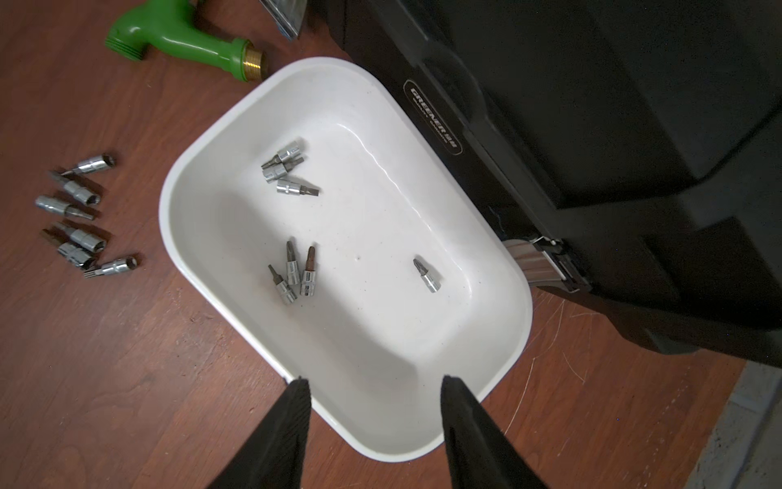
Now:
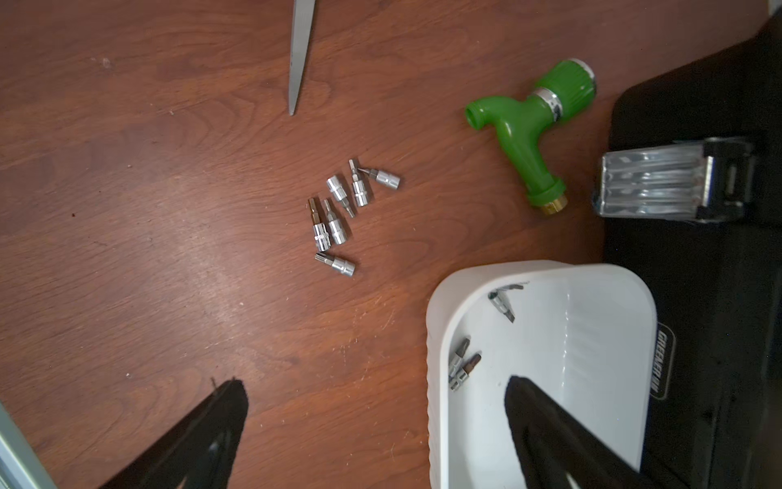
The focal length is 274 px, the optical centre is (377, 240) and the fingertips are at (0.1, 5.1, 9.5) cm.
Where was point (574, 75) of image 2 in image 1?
out of view
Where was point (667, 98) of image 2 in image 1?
out of view
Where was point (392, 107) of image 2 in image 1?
[55, 102]
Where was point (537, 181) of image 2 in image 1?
[222, 56]
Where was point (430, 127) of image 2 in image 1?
[105, 91]
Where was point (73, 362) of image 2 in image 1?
out of view
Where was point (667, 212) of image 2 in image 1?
out of view
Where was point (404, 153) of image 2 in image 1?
[100, 129]
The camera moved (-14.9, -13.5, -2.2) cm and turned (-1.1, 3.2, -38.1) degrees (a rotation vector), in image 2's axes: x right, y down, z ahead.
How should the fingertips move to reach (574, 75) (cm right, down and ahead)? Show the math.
Same point in image 1: out of view, so can't triangulate
Depth ≈ 19.3 cm
Right of the camera ≈ 13.9 cm
Down from the camera ≈ -10.8 cm
Offset = (right, down, depth) - fingertips = (13.9, -10.8, 19.3) - (0.1, 5.1, 9.5) = (13.8, -15.9, 9.8) cm
Is that point where the fingertips would close? no
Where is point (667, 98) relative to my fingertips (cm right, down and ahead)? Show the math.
Same point in image 1: out of view, so can't triangulate
Depth ≈ 18.8 cm
Right of the camera ≈ 20.0 cm
Down from the camera ≈ -9.1 cm
Offset = (right, down, depth) - fingertips = (20.0, -9.1, 18.8) - (0.1, 5.1, 9.5) = (19.9, -14.2, 9.3) cm
Is that point where the fingertips would close? no
